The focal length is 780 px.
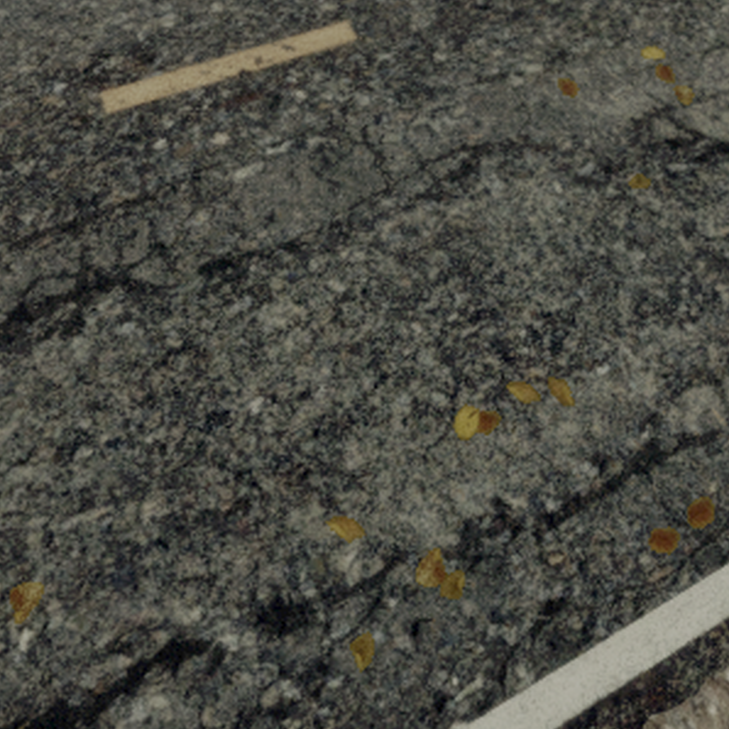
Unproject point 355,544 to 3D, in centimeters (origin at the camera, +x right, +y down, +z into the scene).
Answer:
(-1, 72, 357)

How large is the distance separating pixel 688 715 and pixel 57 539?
2668 mm

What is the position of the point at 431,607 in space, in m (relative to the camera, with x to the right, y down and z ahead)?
(0.30, 0.95, 3.47)

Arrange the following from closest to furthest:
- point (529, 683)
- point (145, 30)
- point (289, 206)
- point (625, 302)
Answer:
point (529, 683), point (625, 302), point (289, 206), point (145, 30)

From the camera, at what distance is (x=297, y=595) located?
11.5 ft

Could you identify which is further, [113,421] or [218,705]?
[113,421]

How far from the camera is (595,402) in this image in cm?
372

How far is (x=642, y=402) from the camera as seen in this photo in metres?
3.70

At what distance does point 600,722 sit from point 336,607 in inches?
44.7

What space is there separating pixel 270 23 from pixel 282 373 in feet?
7.56

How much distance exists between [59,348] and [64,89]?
1.63 metres

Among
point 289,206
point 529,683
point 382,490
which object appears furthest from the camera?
point 289,206

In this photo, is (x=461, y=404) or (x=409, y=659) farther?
(x=461, y=404)

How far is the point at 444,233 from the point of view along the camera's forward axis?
4060 mm

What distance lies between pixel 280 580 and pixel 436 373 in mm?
1089

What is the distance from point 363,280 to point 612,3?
8.51ft

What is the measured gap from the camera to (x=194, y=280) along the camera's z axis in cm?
403

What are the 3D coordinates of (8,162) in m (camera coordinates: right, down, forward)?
(-1.87, -1.11, 4.35)

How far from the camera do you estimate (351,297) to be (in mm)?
3959

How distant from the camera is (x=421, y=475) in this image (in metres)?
3.65

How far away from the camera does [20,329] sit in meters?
3.98

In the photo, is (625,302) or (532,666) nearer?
(532,666)

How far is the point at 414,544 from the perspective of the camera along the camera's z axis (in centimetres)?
356
